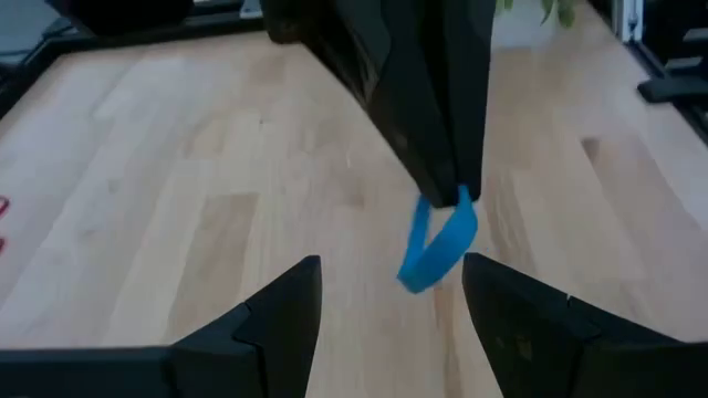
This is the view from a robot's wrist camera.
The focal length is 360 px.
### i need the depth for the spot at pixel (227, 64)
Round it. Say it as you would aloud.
Forty-five centimetres.

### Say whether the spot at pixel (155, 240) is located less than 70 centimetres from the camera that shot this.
Yes.

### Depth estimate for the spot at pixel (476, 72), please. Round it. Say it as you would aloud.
Eight centimetres.

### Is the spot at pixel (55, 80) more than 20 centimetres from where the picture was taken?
Yes.

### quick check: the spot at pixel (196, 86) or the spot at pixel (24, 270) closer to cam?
The spot at pixel (24, 270).

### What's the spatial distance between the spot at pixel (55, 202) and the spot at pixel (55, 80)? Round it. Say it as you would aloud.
Twenty-four centimetres.

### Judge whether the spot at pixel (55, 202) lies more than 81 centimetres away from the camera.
No.

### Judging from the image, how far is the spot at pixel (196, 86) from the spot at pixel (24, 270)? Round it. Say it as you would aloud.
Twenty-five centimetres.

